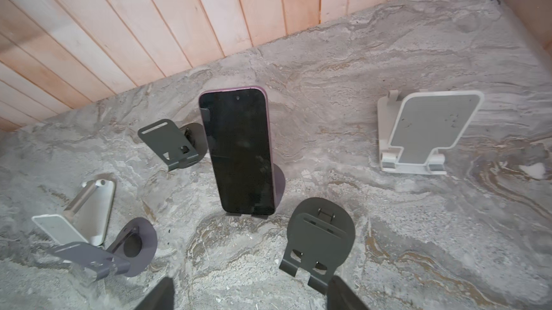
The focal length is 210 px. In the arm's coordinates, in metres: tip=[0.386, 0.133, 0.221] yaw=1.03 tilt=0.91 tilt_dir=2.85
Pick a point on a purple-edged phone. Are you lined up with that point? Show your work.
Purple-edged phone: pixel (236, 151)
Where the gripper would land if it went straight down: (293, 270)
Error right in the image ≈ -0.041 m
Error up in the image ≈ 0.114 m
Image right, in the arm's axes = (cos(yaw), sin(yaw)) = (cos(1.03), sin(1.03)) = (0.515, 0.857)
Image up, in the arm's axes = (-sin(yaw), cos(yaw)) = (-0.857, 0.515)
Move = error right × image right + error up × image up = -0.041 × (0.515, 0.857) + 0.114 × (-0.857, 0.515) = (-0.119, 0.024) m
Target = tip + move = (0.386, 0.133) + (-0.119, 0.024) = (0.267, 0.157) m
Length of the move = √((-0.119)² + 0.024²) = 0.121 m
Lined up (within 0.02 m)? 0.121 ≥ 0.02, so no
